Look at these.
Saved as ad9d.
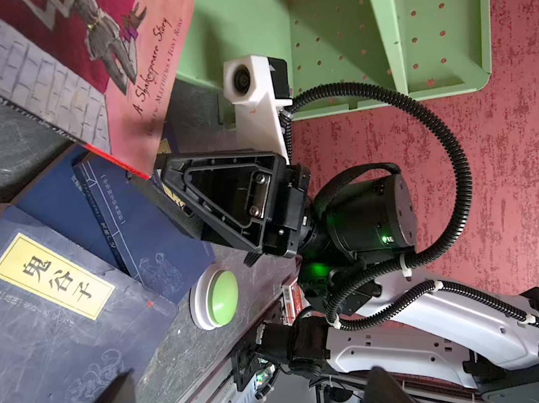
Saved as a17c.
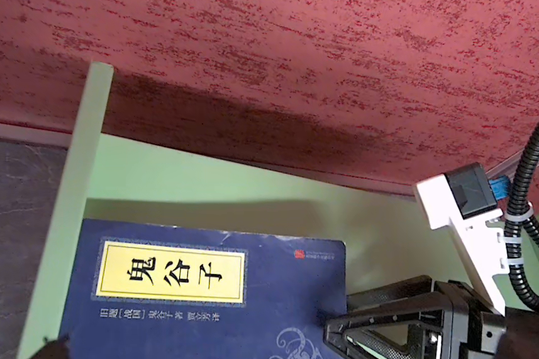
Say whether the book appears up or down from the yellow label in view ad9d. Up
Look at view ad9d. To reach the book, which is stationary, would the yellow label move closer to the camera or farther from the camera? Closer
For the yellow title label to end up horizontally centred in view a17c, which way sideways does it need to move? Right
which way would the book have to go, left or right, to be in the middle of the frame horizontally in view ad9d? Right
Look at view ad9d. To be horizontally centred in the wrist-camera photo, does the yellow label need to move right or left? Right
